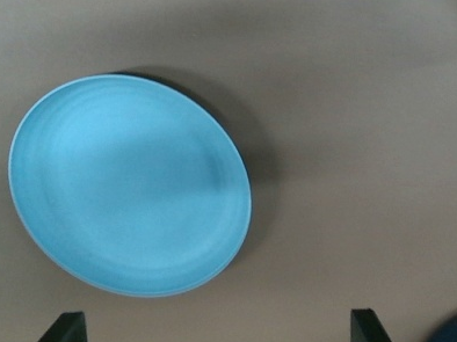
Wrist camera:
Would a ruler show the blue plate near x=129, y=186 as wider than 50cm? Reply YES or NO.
NO

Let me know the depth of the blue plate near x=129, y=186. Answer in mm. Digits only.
383

